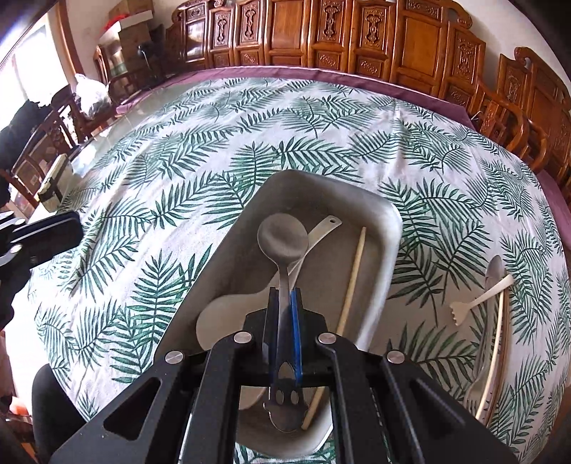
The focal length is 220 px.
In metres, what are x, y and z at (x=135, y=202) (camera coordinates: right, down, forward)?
(-0.219, -0.057, 0.268)

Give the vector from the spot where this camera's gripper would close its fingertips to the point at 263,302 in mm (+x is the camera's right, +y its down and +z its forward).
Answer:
(-17, 12, 39)

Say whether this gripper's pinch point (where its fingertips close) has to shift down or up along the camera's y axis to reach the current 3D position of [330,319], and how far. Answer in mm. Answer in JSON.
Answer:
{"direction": "down", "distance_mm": 29}

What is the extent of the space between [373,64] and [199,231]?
45.22 inches

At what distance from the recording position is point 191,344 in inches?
5.69

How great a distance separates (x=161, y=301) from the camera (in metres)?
0.190

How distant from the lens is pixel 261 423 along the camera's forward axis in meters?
0.128

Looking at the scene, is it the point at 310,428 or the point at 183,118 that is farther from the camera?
the point at 183,118

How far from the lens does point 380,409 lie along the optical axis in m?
0.054

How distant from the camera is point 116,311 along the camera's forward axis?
18.3 centimetres

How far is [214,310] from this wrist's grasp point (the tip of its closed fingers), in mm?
63

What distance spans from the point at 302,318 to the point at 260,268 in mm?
108

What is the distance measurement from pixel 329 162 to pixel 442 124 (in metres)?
0.350

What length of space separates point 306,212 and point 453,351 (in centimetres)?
20.7

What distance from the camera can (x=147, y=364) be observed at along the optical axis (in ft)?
0.510

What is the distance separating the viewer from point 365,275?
18.7cm

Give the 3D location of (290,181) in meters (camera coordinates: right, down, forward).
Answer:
(0.006, -0.054, 0.196)

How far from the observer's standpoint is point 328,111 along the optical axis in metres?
0.358

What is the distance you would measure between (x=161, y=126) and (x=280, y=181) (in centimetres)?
40.1

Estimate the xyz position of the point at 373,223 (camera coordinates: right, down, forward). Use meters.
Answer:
(0.083, -0.016, 0.192)

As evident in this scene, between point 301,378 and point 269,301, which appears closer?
point 301,378

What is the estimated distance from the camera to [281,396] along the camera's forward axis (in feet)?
0.252

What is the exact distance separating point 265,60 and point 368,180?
122.3 cm

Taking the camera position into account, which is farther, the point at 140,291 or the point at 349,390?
the point at 140,291

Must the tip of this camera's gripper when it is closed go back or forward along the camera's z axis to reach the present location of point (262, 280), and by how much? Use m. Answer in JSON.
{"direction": "forward", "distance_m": 0.063}

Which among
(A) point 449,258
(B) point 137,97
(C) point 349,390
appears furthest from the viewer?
(B) point 137,97

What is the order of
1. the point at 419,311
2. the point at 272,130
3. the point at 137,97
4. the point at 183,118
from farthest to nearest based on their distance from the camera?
1. the point at 137,97
2. the point at 183,118
3. the point at 272,130
4. the point at 419,311
